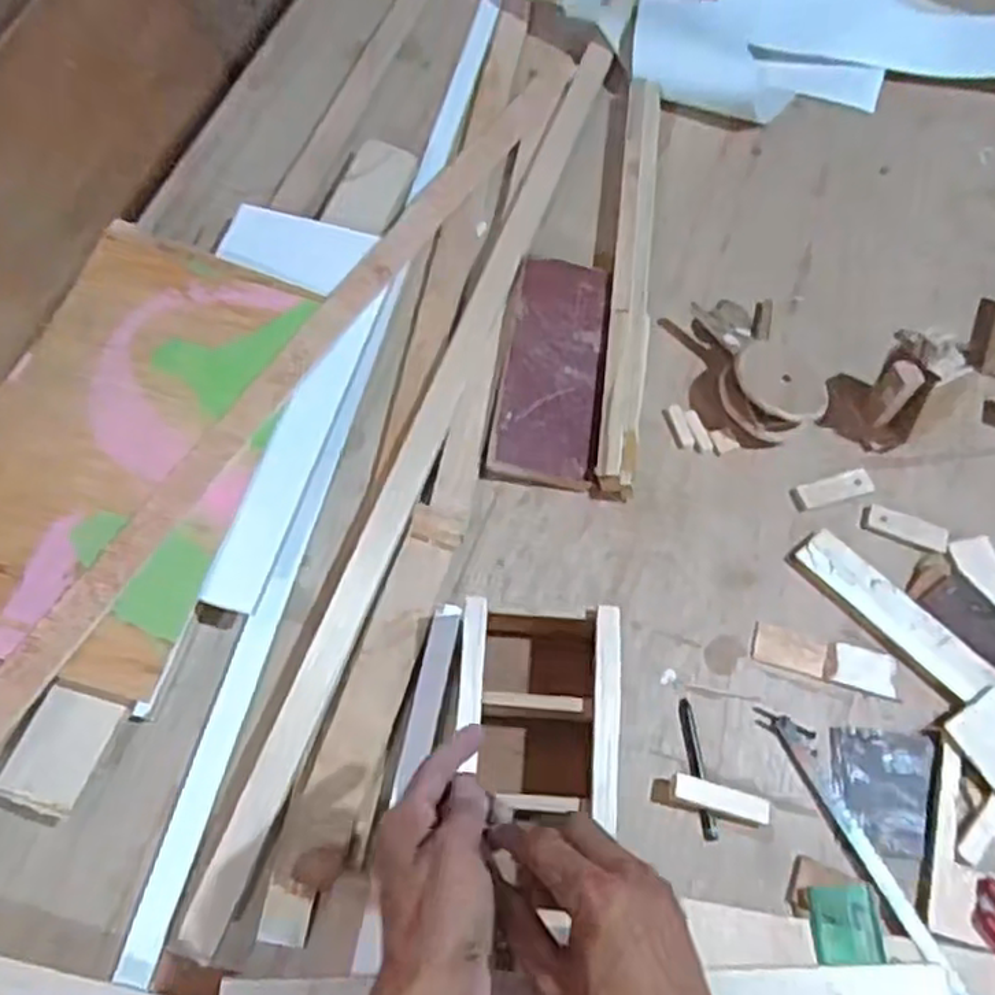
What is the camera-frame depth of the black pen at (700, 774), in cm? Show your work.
Edges: (682, 697), (711, 841)
Physical span across the view ≈ 11.0 cm
Span in pixels = √((711 − 682)² + (841 − 697)²) = 147 px
Focal length ≈ 840 px
Distance from the camera = focal length × physical span ÷ span in pixels = 840 × 11.0 ÷ 147 = 62.9 cm
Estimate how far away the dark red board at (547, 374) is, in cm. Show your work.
Edges: (565, 261), (536, 484)
Physical span across the view ≈ 19.9 cm
Span in pixels = √((565 − 536)² + (484 − 261)²) = 225 px
Distance from the camera = focal length × physical span ÷ span in pixels = 840 × 19.9 ÷ 225 = 74.3 cm
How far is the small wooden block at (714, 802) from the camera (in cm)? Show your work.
Edges: (670, 786), (770, 816)
Physical span across the view ≈ 7.7 cm
Span in pixels = √((770 − 670)² + (816 − 786)²) = 104 px
Distance from the camera = focal length × physical span ÷ span in pixels = 840 × 7.7 ÷ 104 = 62.2 cm
